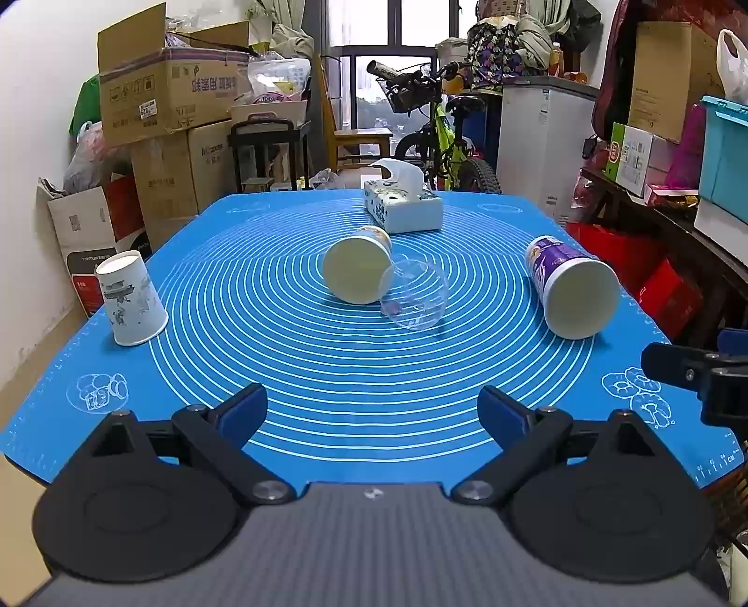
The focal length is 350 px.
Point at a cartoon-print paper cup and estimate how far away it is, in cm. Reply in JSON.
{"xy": [136, 313], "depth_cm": 28.7}
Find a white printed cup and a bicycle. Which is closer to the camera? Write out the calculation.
White printed cup: pixel (356, 264), depth ≈ 33.8 cm
Bicycle: pixel (421, 87), depth ≈ 135.9 cm
Compare the depths: 33.8 < 135.9
Closer: white printed cup
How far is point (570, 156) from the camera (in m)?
1.256
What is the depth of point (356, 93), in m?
2.748
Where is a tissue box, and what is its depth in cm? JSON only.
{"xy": [388, 203], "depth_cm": 49.0}
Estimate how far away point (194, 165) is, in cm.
81.3
